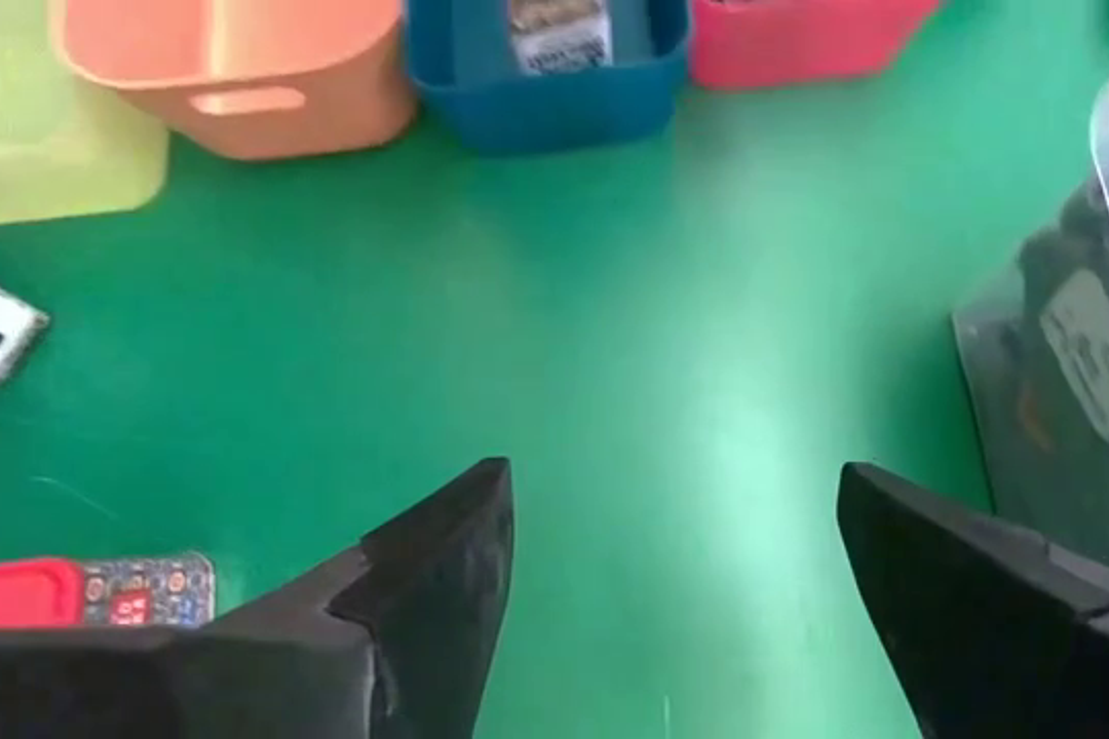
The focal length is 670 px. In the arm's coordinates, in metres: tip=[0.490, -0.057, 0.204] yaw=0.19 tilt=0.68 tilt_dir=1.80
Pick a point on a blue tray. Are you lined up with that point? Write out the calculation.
Blue tray: pixel (516, 113)
Spot straight below the gripper: (652, 557)
Offset right in the picture ~ -0.063 m
Offset up in the picture ~ 0.193 m
Picture right, in the arm's axes = (cos(yaw), sin(yaw)) = (cos(0.19), sin(0.19)) = (0.982, 0.189)
Picture up, in the arm's axes = (-sin(yaw), cos(yaw)) = (-0.189, 0.982)
Move = offset right * picture right + offset up * picture up = -0.063 * (0.982, 0.189) + 0.193 * (-0.189, 0.982) = (-0.098, 0.178) m
Target = tip + move = (0.490, -0.057) + (-0.098, 0.178) = (0.392, 0.121) m
Length of the move = sqrt((-0.098)**2 + 0.178**2) = 0.203 m
Lined up (within 0.02 m)? 0.203 >= 0.02, so no
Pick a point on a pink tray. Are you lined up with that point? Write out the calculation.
Pink tray: pixel (270, 74)
Spot straight below the gripper: (652, 557)
Offset right in the picture ~ -0.159 m
Offset up in the picture ~ 0.186 m
Picture right, in the arm's axes = (cos(yaw), sin(yaw)) = (cos(0.19), sin(0.19)) = (0.982, 0.189)
Picture up, in the arm's axes = (-sin(yaw), cos(yaw)) = (-0.189, 0.982)
Move = offset right * picture right + offset up * picture up = -0.159 * (0.982, 0.189) + 0.186 * (-0.189, 0.982) = (-0.191, 0.153) m
Target = tip + move = (0.490, -0.057) + (-0.191, 0.153) = (0.299, 0.096) m
Length of the move = sqrt((-0.191)**2 + 0.153**2) = 0.245 m
Lined up (within 0.02 m)? 0.245 >= 0.02, so no
